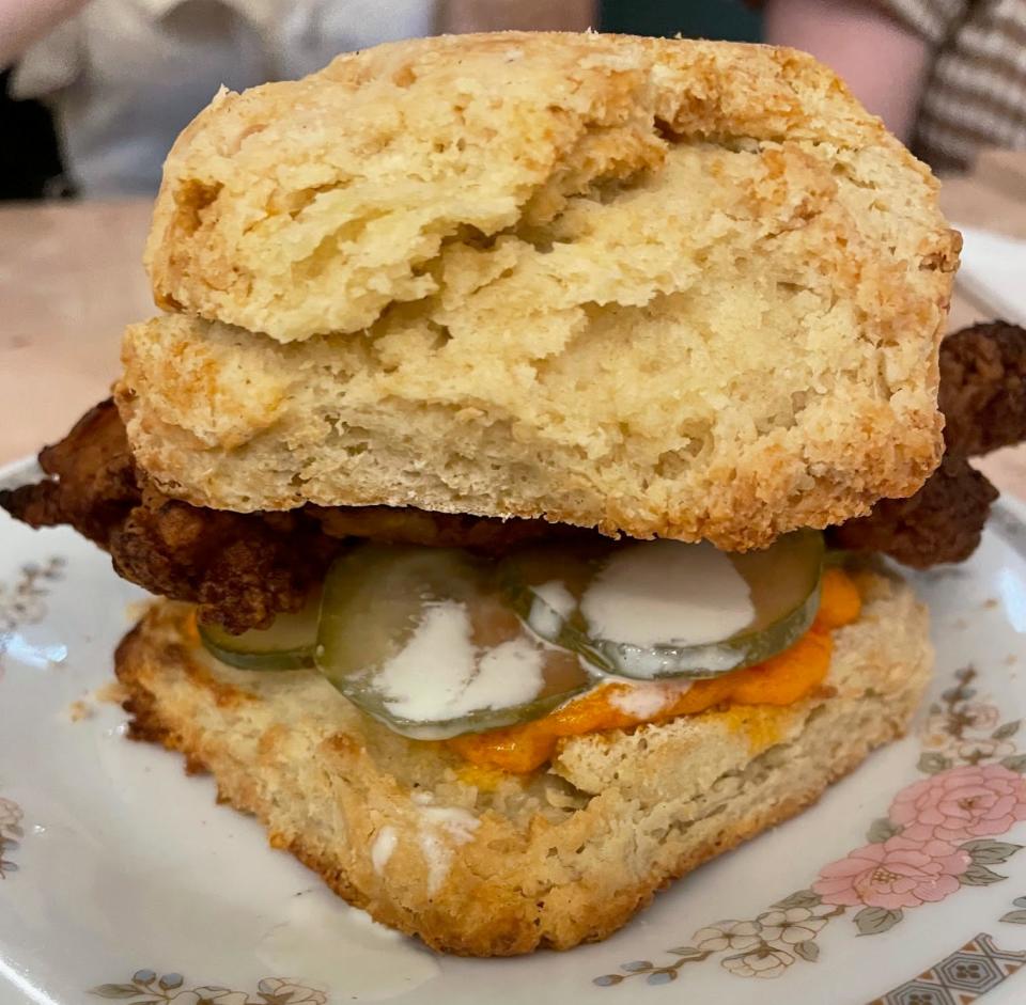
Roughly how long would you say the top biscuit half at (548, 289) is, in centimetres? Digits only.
8.6

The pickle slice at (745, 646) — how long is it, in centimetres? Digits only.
3.8

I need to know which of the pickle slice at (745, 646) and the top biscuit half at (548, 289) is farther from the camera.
pickle slice

